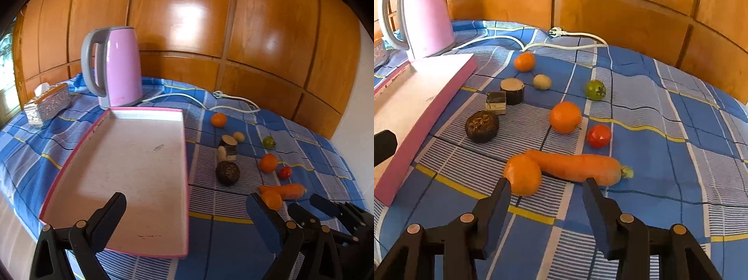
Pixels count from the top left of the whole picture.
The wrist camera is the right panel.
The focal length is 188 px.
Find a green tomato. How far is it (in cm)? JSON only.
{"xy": [595, 90], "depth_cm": 27.3}
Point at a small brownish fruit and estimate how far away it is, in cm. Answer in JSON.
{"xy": [542, 81], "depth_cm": 29.0}
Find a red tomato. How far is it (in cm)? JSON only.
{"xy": [598, 135], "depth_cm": 20.7}
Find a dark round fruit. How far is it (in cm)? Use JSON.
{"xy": [482, 126], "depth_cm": 20.4}
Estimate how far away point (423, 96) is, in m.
0.270
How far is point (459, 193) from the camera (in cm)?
16.3
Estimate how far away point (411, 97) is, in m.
0.270
